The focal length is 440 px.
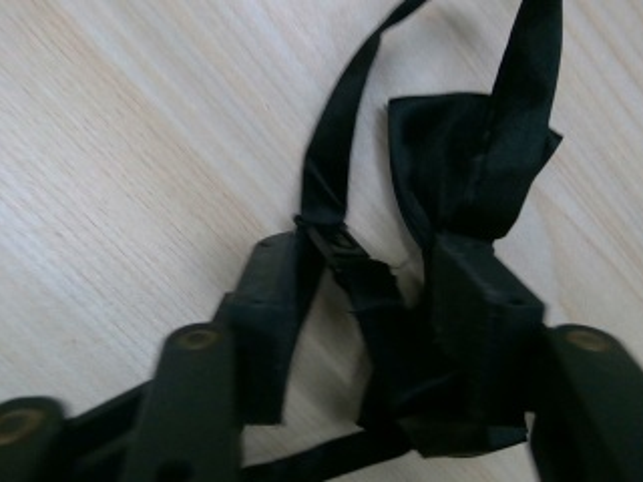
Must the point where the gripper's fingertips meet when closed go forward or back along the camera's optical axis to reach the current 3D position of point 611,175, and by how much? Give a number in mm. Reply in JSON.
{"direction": "forward", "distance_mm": 24}

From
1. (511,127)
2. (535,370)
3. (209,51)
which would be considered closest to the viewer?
(535,370)

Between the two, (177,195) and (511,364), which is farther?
(177,195)

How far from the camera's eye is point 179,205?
4.61 inches

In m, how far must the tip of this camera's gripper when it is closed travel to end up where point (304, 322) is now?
0.022

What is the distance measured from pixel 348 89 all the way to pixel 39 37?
0.080 metres

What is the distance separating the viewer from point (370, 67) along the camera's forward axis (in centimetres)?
12.1

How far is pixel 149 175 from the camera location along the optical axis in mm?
116

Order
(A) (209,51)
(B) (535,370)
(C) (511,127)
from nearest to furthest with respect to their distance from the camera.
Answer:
(B) (535,370) < (C) (511,127) < (A) (209,51)

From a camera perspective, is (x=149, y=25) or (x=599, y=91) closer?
(x=149, y=25)

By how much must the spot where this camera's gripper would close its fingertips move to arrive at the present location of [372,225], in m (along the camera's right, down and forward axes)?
(0.003, -0.010, 0.002)

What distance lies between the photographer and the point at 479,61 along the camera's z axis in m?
0.128

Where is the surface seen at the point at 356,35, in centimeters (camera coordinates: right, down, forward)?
(1.0, -5.8, 12.2)

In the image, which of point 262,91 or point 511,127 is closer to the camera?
point 511,127

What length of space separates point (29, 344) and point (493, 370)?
0.112 m

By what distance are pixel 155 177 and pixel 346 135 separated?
5.3 cm

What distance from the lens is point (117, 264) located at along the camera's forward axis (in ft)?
0.379

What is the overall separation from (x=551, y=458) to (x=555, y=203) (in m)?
0.091

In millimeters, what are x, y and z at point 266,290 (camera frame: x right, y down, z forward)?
(-9, 8, 74)

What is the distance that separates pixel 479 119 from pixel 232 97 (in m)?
0.064

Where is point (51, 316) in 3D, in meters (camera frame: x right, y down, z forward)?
(-0.070, 0.020, 0.114)

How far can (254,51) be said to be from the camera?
0.387 ft

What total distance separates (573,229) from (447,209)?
2.39 inches

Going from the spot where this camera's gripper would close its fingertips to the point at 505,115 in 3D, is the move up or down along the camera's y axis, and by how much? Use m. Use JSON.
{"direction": "up", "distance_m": 0.034}

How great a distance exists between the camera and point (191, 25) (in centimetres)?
11.5

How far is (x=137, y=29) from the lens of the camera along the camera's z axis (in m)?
0.113

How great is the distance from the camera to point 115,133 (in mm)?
114
